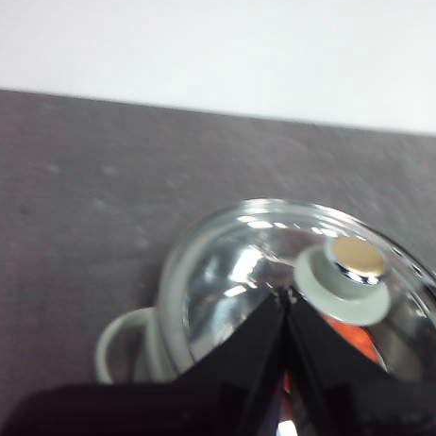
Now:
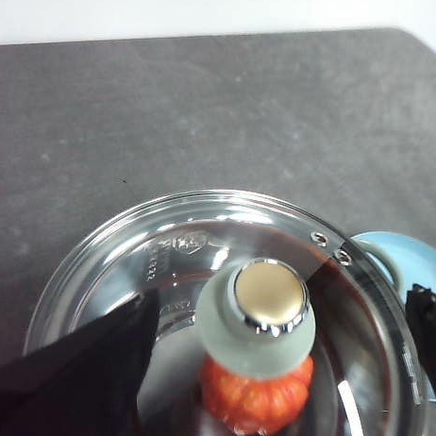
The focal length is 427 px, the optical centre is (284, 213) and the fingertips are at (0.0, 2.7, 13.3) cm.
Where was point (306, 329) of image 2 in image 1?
[380, 299]
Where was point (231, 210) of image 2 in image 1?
[324, 226]
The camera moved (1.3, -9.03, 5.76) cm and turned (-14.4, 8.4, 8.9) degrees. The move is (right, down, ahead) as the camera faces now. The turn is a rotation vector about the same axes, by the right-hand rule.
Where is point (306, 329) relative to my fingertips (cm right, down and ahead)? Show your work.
Match in image 1: (380, 299)
Lens distortion: small
Corrected for the turn = (380, 299) rotated by (14.4, -8.4, -8.9) degrees = (318, 180)
Shift in y = 180 - 329 = -149 px
Pixels from centre = 180 - 213 = -33 px
Depth = (focal length * move down - pixels from centre * move ahead) / shift = (427 * (-9.03) - (-33) * 5.76) / (-149) = (-3855.81 - (-190.08)) / (-149) = -3665.73 / (-149) = 24.6 cm
Right of the camera = (x - centre x) * depth / focal length = (306 - 284) * 24.6 / 427 = 1.3 cm
Down from the camera = (y - centre y) * depth / focal length = (329 - 213) * 24.6 / 427 = 6.7 cm
From the fingertips = (right, down, depth) - fingertips = (1.3, 6.7, 24.6) - (0.0, 2.7, 13.3) = (1.3, 4.0, 11.3) cm
Is that point where the fingertips would close? no
